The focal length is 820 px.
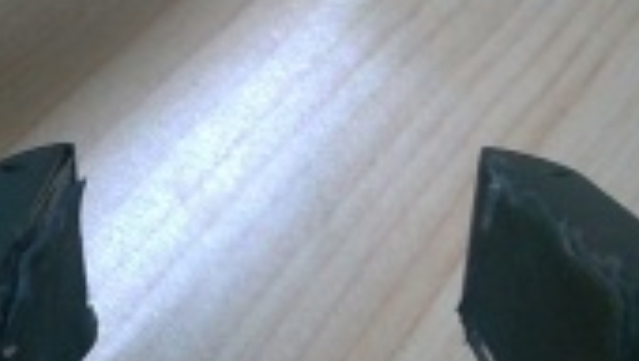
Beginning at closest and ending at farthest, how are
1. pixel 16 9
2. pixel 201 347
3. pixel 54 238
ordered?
pixel 54 238, pixel 201 347, pixel 16 9

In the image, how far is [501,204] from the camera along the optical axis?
0.330 ft

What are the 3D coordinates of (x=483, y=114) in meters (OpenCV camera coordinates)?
(0.031, -0.013, 0.166)

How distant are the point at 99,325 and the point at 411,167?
2.55 inches

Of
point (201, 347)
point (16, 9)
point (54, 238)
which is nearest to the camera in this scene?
point (54, 238)

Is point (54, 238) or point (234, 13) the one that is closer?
point (54, 238)

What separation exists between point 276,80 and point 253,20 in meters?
0.015

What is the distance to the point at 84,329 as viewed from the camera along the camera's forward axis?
11.6cm

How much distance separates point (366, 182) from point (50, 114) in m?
0.060

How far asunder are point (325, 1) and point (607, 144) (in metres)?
0.063

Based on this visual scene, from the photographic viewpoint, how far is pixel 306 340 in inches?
5.42

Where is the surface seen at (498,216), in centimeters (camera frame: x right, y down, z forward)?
(2.1, 0.4, 10.1)

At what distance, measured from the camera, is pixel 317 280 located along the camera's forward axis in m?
0.143

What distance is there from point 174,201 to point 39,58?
4.0 centimetres

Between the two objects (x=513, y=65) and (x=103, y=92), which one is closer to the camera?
(x=103, y=92)

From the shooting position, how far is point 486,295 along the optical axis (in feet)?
0.345

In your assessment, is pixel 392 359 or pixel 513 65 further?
pixel 513 65

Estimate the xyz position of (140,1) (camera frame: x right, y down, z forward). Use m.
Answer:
(-0.036, -0.036, 0.164)

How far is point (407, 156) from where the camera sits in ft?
0.519

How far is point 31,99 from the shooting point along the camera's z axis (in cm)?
14.9

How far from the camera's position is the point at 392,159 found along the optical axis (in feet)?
0.516

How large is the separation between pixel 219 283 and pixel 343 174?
1.26 inches

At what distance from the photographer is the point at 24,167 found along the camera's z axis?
0.096 m
